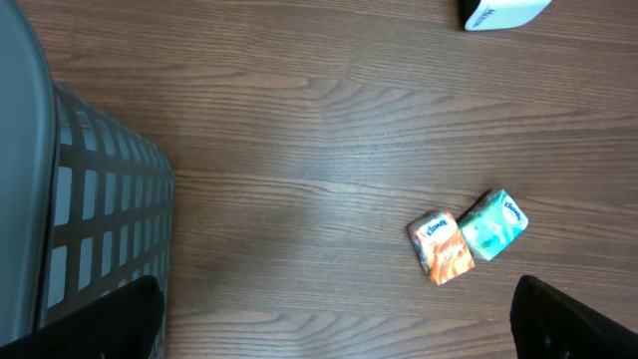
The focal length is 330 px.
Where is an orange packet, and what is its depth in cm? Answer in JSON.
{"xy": [437, 238], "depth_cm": 37.6}
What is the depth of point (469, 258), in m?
0.381
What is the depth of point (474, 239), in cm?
38.5
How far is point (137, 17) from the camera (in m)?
0.379
